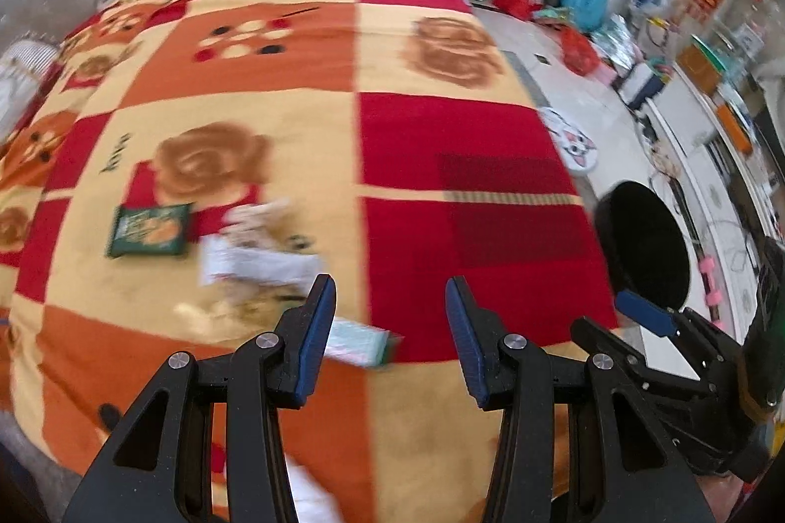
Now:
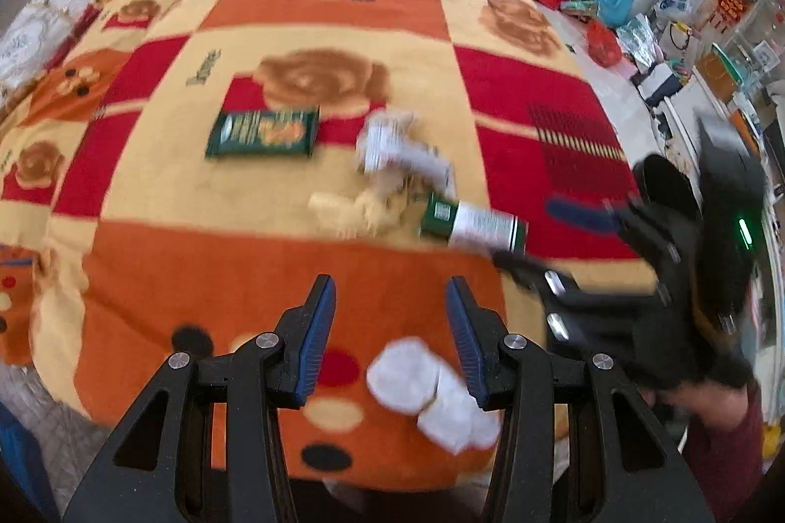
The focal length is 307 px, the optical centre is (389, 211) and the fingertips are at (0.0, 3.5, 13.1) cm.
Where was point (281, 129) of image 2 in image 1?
[161, 229]
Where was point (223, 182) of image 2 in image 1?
[122, 278]
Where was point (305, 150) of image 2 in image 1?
[177, 251]
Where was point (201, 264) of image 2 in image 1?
[110, 354]
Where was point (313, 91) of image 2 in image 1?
[197, 178]
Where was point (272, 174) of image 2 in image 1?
[156, 272]
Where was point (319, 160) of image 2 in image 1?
[193, 260]
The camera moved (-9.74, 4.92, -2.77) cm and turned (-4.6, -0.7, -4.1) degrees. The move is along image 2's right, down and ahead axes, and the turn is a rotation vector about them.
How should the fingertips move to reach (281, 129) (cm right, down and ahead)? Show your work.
Match in image 1: (161, 229)
Lens distortion: too large to triangulate
Estimated depth ≈ 22.7 cm
Right of the camera ≈ -8.6 cm
Down from the camera ≈ -6.4 cm
From the fingertips = (right, down, depth) − fingertips = (-8.6, -6.4, 22.7) − (0.0, 3.5, 13.1) = (-8.6, -9.9, 9.6) cm
If I closed now, would that point be between the fingertips? no
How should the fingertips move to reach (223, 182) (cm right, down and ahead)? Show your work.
Match in image 1: (122, 278)
Lens distortion: too large to triangulate
Estimated depth ≈ 21.3 cm
Right of the camera ≈ -12.9 cm
Down from the camera ≈ -2.3 cm
From the fingertips = (right, down, depth) − fingertips = (-12.9, -2.3, 21.3) − (0.0, 3.5, 13.1) = (-12.9, -5.8, 8.2) cm
If I closed now, would that point be between the fingertips? no
